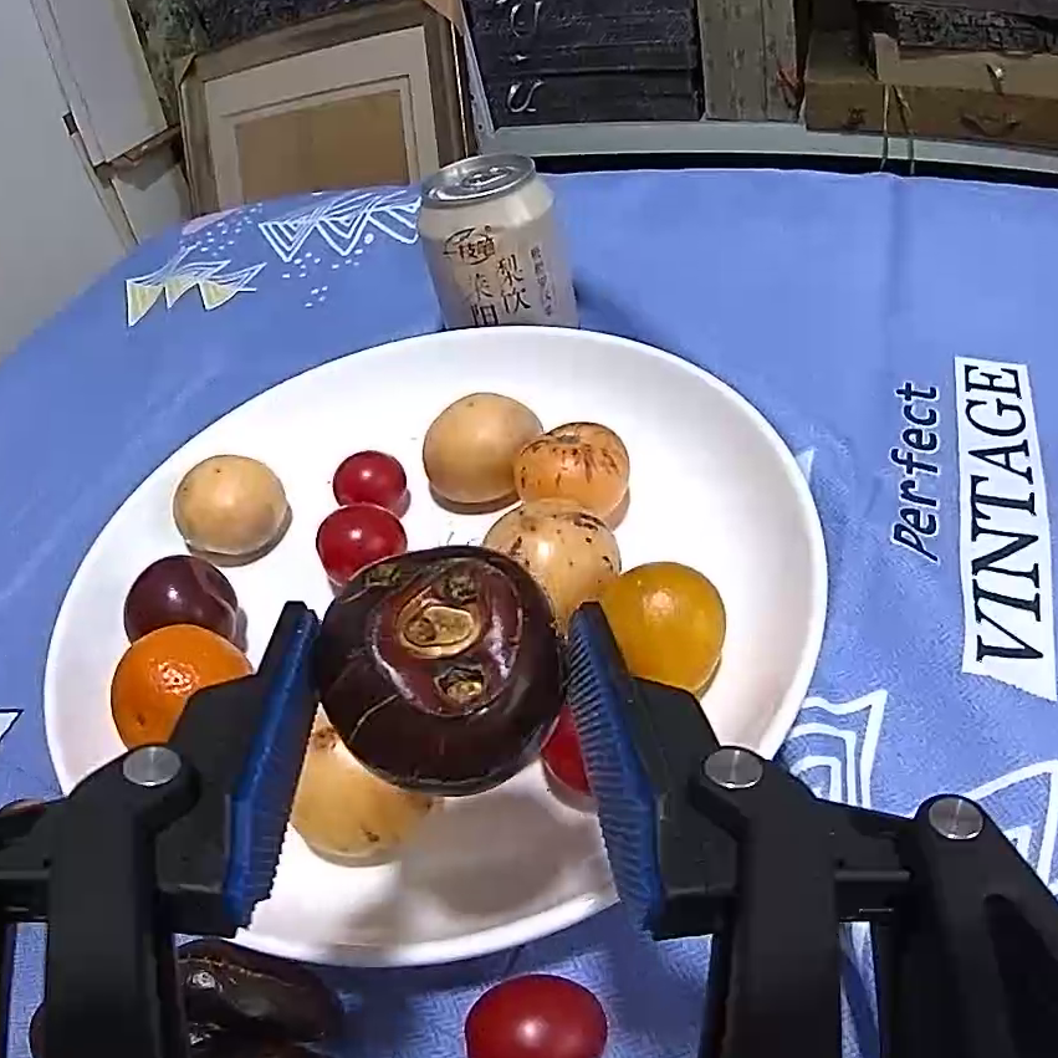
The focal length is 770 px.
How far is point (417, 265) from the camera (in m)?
0.467
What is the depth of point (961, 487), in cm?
23.3
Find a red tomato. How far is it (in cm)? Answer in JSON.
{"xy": [535, 1031], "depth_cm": 12.5}
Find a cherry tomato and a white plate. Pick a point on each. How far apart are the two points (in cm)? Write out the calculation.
Cherry tomato: pixel (354, 537), depth: about 25.1 cm
White plate: pixel (500, 868), depth: about 17.2 cm
Gap across the image: about 8.8 cm
Depth gap = 25.1 - 17.2 = 7.9 cm
Straight-line distance = sqrt(gap across the image^2 + depth gap^2) = sqrt(8.8^2 + 7.9^2) = 11.8 cm
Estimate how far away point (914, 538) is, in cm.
22.1
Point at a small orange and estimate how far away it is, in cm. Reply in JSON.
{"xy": [168, 660], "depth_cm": 19.7}
